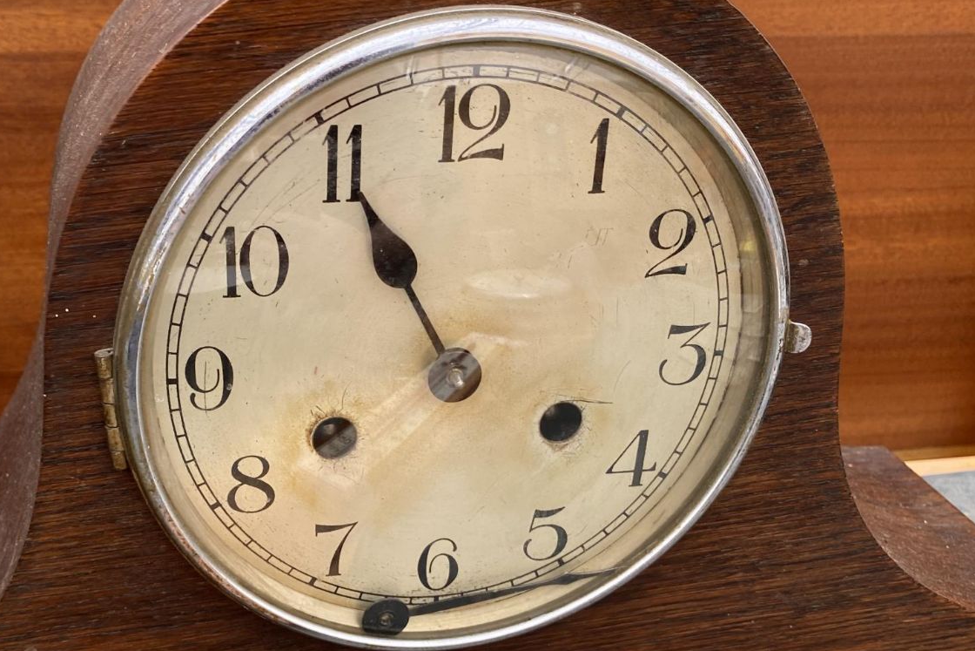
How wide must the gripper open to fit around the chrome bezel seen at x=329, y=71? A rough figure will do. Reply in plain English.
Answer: From the image, the width of the chrome bezel seen at x=329, y=71 is estimated at 16 centimetres.
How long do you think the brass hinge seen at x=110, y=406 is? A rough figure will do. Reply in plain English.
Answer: Measured end to end, the brass hinge seen at x=110, y=406 is approximately 3 centimetres.
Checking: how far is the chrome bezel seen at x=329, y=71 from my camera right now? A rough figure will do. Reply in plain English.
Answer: From the viewpoint of this photo, the chrome bezel seen at x=329, y=71 is 53 centimetres away.
